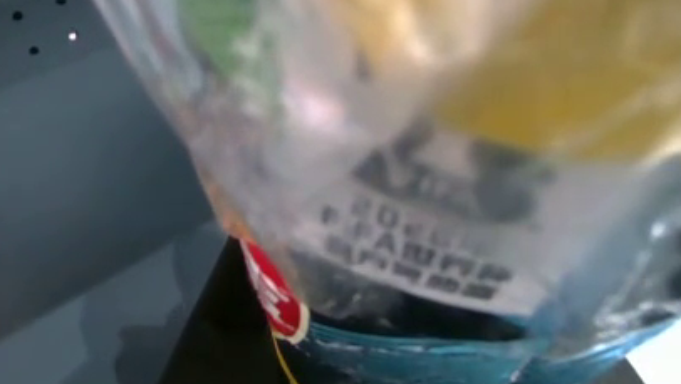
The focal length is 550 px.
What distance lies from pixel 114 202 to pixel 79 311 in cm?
5.8

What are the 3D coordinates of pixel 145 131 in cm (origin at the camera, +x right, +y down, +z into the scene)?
(-10.8, -3.3, 30.0)

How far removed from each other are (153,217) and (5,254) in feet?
0.221

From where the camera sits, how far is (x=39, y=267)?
24.6cm

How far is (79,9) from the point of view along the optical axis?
316mm

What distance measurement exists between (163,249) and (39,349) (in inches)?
2.64

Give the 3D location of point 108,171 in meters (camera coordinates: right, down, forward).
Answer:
(-0.121, -0.010, 0.282)

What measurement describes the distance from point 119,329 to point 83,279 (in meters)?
0.031

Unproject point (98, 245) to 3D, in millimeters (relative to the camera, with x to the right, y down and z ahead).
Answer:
(-115, 26, 257)

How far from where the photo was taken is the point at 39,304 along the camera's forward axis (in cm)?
23.6

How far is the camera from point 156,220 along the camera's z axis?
26.9cm

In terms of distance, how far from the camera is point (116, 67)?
0.325m

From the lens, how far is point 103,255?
254 millimetres

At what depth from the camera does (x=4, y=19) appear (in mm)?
290

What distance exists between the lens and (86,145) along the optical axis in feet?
0.950

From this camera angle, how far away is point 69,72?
319 millimetres
